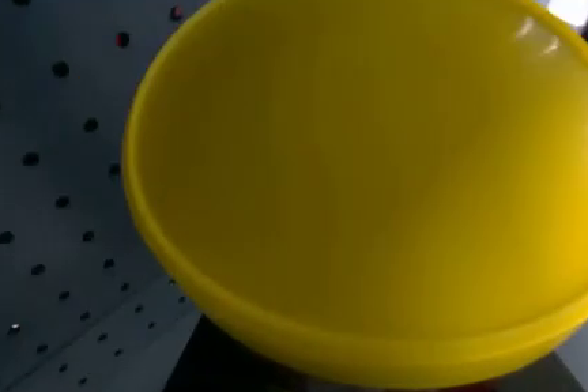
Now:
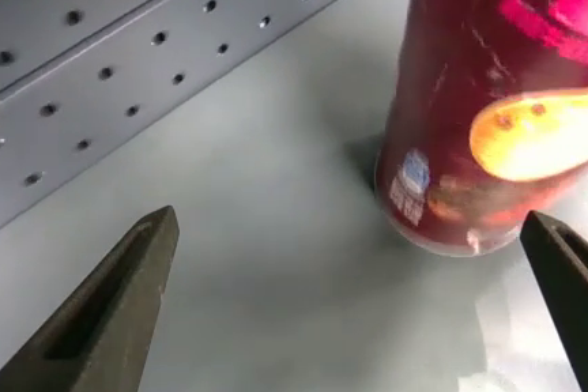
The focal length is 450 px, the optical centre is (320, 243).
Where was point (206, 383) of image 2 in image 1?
out of view
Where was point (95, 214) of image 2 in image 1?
out of view
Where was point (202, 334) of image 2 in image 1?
out of view
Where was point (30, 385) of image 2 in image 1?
on the gripper
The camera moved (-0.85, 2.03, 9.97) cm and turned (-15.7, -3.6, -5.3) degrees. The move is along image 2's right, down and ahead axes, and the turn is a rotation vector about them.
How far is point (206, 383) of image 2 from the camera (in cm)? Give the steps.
In image 1: out of view, so can't triangulate
Estimated depth ≈ 17.5 cm
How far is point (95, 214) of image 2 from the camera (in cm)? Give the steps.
In image 1: out of view, so can't triangulate
Estimated depth ≈ 20.0 cm
